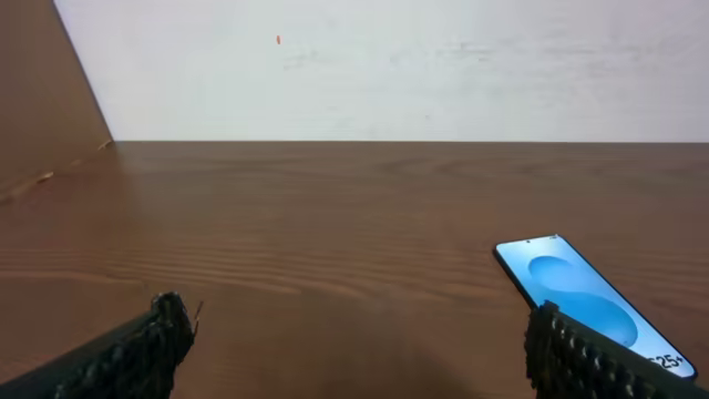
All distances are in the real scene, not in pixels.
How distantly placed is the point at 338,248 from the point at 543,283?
7.58 inches

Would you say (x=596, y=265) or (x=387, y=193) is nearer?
(x=596, y=265)

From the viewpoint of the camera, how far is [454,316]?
29.3cm

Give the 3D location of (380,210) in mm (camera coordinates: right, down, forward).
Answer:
(28, 12, 432)

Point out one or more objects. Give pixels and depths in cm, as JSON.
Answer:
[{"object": "pale wall", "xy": [387, 67], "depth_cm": 55.0}]

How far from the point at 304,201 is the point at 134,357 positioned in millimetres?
381

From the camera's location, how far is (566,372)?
82 millimetres

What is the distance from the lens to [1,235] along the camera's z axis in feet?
1.377

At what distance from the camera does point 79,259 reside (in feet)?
1.225

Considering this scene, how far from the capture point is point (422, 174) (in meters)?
0.503

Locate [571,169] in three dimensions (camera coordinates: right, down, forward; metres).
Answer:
(0.299, -0.043, 0.500)

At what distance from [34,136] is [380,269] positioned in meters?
0.561

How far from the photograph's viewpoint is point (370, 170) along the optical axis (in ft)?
1.716

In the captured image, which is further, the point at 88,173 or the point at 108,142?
the point at 108,142

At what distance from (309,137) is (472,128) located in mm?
273

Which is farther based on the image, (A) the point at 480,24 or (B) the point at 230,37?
(B) the point at 230,37

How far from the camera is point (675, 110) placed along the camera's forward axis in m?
0.548

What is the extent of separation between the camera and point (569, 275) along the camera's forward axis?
0.307 metres
